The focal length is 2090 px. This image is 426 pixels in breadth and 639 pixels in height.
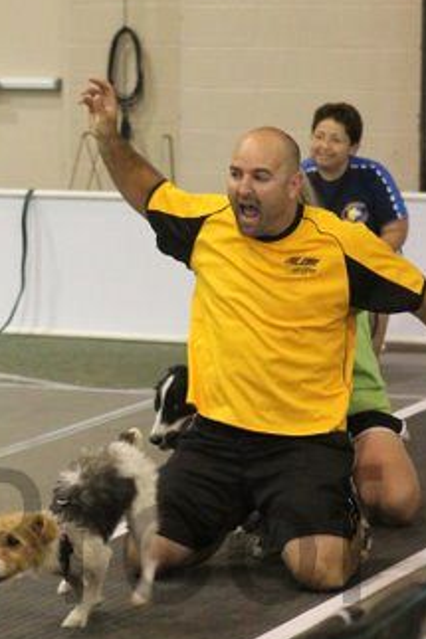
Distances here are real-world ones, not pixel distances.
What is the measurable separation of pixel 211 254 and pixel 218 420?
53cm

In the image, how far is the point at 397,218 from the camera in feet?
29.2

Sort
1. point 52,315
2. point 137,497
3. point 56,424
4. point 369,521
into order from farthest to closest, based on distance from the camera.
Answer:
point 52,315, point 56,424, point 369,521, point 137,497

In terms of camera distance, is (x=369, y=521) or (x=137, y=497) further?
(x=369, y=521)

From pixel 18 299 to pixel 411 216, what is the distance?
2.31 m

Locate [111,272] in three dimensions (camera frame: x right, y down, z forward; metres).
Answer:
(-0.57, -0.27, 11.83)

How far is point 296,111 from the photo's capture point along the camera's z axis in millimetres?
13128

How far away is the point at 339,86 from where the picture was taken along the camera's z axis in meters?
13.0

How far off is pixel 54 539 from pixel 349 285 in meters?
1.32

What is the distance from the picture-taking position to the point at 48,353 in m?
11.4

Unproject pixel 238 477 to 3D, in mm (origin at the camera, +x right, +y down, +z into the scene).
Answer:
(81, 500, 6586)

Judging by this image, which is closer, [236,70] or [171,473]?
[171,473]

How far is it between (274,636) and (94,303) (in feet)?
19.7

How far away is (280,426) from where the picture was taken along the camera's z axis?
6580mm

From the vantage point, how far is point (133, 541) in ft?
21.3

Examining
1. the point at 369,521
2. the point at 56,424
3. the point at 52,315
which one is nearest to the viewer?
the point at 369,521

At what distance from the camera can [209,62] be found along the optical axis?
43.3 feet

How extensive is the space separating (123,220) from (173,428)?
15.7 feet

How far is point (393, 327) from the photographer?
11.6 meters

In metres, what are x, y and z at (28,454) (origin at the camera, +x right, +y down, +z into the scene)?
(-0.76, 0.56, 8.65)

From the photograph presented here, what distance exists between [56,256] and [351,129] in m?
3.53

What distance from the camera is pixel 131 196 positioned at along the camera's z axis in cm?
681

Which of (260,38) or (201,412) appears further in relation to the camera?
(260,38)
